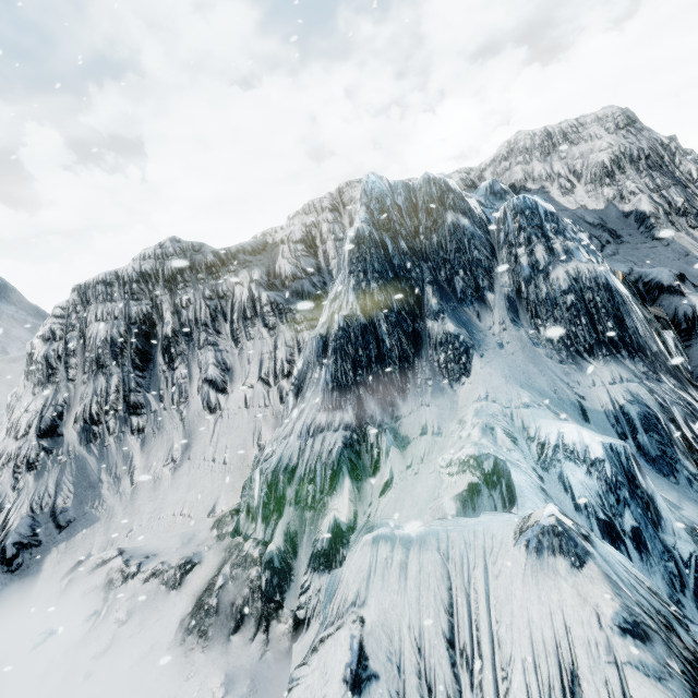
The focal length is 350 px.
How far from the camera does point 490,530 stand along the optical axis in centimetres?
261

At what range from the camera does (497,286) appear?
6.41 meters

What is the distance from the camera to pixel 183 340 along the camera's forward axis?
8.45 meters

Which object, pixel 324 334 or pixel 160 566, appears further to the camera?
pixel 324 334

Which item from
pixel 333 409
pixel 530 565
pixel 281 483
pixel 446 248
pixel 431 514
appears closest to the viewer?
pixel 530 565

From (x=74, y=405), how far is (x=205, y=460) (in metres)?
3.46

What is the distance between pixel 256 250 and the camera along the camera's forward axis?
10414 mm

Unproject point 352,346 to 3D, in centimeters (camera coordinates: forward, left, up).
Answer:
(582, -6, 5)

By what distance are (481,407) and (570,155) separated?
8606mm

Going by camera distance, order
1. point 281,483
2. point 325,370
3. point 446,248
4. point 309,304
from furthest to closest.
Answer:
1. point 309,304
2. point 446,248
3. point 325,370
4. point 281,483

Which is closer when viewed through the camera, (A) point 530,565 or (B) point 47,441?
(A) point 530,565

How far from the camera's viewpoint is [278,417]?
7.25 metres

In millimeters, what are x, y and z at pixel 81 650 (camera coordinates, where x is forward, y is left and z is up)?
(4141, 3177, -3578)

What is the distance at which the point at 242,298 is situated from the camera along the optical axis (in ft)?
29.4

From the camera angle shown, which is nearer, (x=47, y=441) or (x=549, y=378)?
(x=549, y=378)

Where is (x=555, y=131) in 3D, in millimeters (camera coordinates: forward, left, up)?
(9562, -5663, 5962)

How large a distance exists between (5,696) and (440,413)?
600cm

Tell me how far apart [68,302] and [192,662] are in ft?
28.6

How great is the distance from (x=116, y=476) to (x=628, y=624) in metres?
7.93

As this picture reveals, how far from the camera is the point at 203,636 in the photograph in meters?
3.74

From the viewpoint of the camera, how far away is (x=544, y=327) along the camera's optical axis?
5484 millimetres

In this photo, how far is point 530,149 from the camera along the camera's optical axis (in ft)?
32.2

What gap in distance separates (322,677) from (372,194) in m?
7.90
